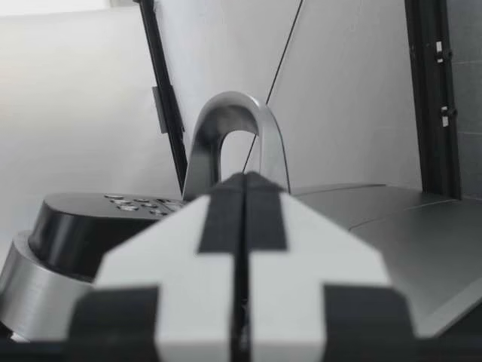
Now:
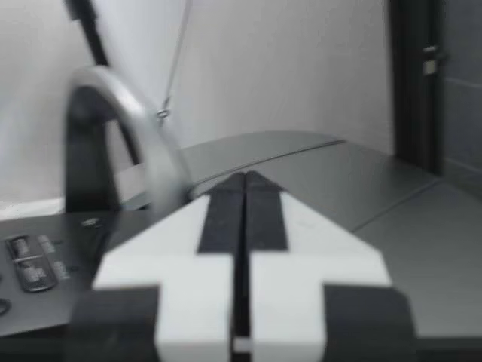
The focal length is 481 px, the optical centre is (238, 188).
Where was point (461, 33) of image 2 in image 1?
[464, 97]
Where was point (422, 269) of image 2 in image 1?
[438, 231]
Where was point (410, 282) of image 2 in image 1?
[429, 236]
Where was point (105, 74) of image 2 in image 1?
[233, 90]
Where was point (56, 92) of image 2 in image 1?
[141, 190]
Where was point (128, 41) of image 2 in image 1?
hidden
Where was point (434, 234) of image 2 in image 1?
[449, 219]
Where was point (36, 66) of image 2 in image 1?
[128, 168]
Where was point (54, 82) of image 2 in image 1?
[140, 182]
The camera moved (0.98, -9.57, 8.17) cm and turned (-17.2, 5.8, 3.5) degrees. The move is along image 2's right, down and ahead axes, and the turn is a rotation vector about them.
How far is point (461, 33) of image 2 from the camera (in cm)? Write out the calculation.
Same point in image 1: (464, 97)
Lens distortion: small
Without the rotation = (464, 97) rotated by (17.2, -5.8, -3.5) degrees = (418, -73)
Parallax in y = -73 − 33 = -106 px
Pixels from centre = -73 − 188 = -261 px
Depth = (focal length × move down − pixels from centre × move ahead) / parallax = (481 × (-9.57) − (-261) × 8.17) / (-106) = (-4603.17 − (-2132.37)) / (-106) = -2470.8 / (-106) = 23.3 cm
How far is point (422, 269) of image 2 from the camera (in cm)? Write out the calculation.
Same point in image 1: (438, 231)
Lens distortion: small
Without the rotation = (438, 231) rotated by (17.2, -5.8, -3.5) degrees = (384, 75)
Parallax in y = 75 − 269 = -194 px
Pixels from centre = 75 − 188 = -113 px
Depth = (focal length × move down − pixels from centre × move ahead) / parallax = (481 × (-9.57) − (-113) × 8.17) / (-194) = (-4603.17 − (-923.21)) / (-194) = -3679.96 / (-194) = 19.0 cm
